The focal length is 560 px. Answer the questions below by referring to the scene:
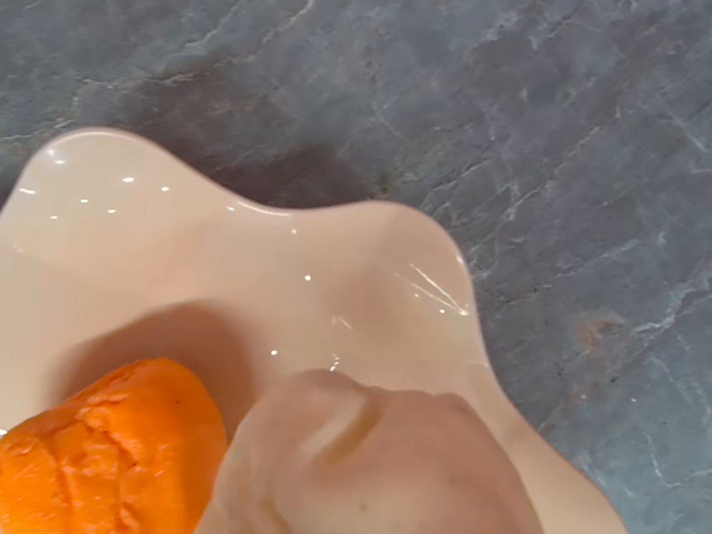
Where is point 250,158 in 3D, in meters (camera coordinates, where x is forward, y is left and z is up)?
(0.228, 0.042, 0.040)

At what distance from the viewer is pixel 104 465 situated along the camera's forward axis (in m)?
0.140

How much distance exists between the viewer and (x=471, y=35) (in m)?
0.245

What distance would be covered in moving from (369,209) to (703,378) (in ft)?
0.523

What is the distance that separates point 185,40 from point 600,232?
18.5cm

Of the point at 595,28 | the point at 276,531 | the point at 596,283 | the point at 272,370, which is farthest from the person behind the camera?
the point at 595,28

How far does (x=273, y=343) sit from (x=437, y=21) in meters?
0.148

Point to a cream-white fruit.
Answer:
[370,518]

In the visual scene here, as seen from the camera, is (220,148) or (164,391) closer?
(164,391)

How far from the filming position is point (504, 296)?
0.223m

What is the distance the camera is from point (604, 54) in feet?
0.812

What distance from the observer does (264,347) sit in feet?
0.619

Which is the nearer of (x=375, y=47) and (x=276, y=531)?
(x=276, y=531)

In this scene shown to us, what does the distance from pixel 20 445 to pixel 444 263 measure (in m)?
0.122

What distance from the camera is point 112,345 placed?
185 millimetres

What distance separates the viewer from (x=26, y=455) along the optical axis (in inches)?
5.53

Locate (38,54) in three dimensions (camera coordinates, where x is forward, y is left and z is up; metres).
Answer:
(0.231, 0.129, 0.079)

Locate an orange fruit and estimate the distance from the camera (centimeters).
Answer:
(106,474), 14.0 centimeters

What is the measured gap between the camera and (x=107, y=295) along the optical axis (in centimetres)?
17.7
